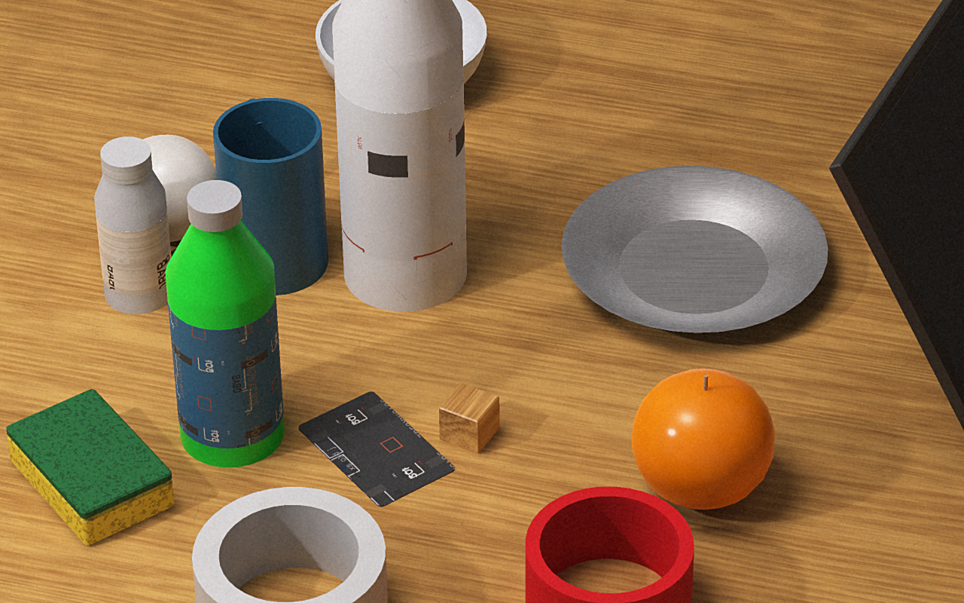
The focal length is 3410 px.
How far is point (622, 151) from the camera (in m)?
2.198
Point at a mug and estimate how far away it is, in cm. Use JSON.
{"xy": [278, 183], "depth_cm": 203.5}
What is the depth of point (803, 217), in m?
2.114
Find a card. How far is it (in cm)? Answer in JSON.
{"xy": [376, 448], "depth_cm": 198.0}
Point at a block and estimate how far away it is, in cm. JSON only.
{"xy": [469, 417], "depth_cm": 196.3}
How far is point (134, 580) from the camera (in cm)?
190.0
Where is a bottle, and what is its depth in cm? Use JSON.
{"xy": [224, 334], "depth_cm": 190.6}
